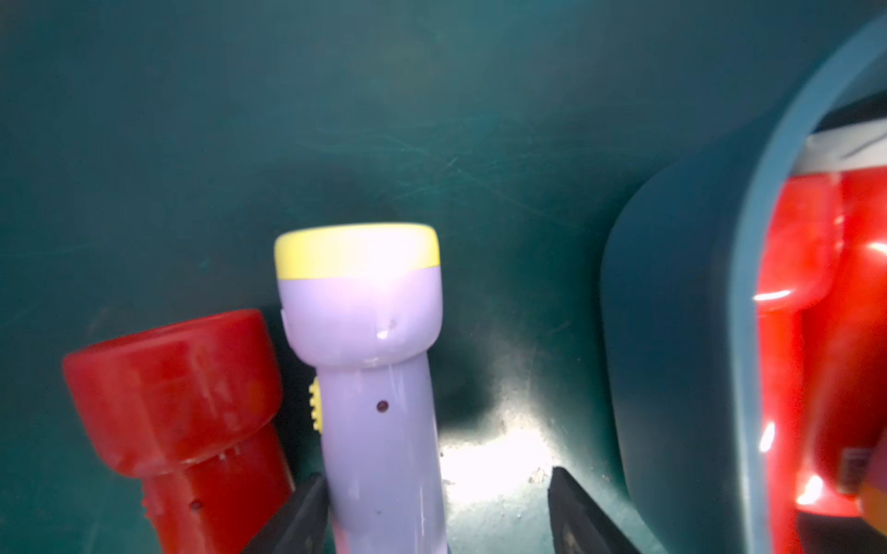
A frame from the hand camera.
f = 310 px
where's the lilac flashlight at pixel (366,308) from the tool tip, lateral vertical and depth
Use cm. -> 2 left, 5 up, 0 forward
Is the bin at pixel (673,335) at a distance of less than 10 cm from the tips of the gripper fingers? -> yes
